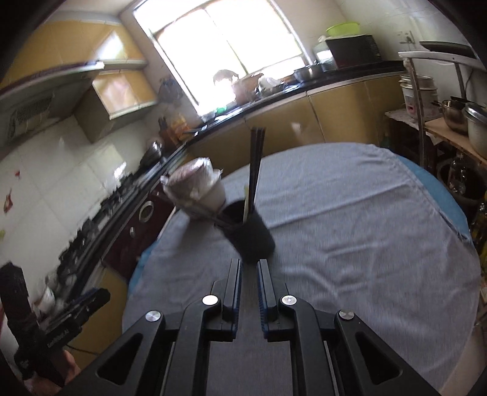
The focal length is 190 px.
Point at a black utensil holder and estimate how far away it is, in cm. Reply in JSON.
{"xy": [251, 238], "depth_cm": 31.7}
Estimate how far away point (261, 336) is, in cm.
23.7
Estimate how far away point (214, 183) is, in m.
0.54
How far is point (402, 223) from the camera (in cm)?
24.3
